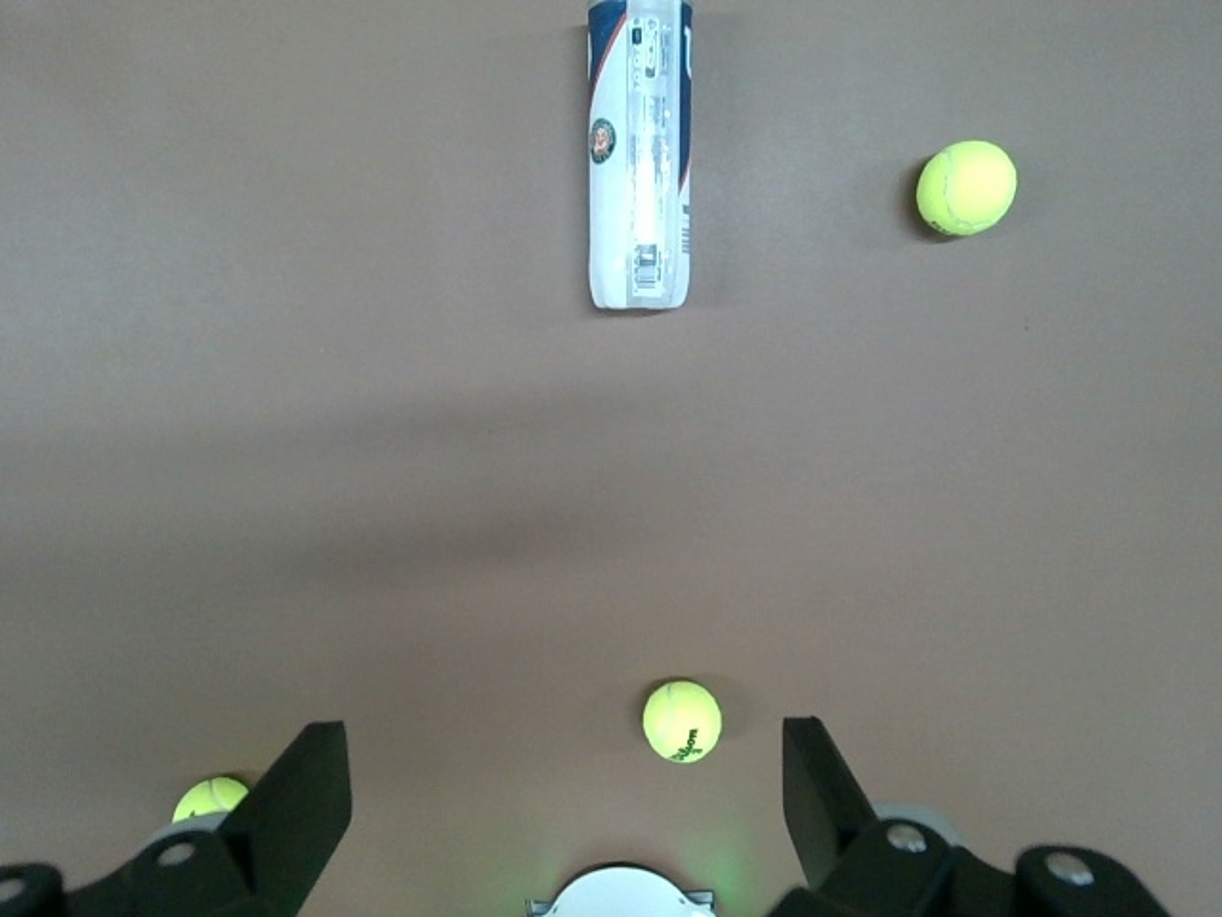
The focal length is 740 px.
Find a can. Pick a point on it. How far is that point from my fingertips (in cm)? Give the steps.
Where the fingertips would meet: pixel (566, 730), depth ≈ 16.4 cm
Can: pixel (638, 37), depth ≈ 48.9 cm
Ahead = object depth - fingertip depth = 48.9 - 16.4 = 32.5 cm
Right of the fingertips ≈ 2.6 cm
Down from the fingertips ≈ -34.2 cm
Total distance = √(ahead² + right² + down²) = √(32.5² + 2.6² + (-34.2)²) = 47.3 cm
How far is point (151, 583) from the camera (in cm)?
66.3
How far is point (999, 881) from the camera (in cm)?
10.2
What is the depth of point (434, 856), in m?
0.727
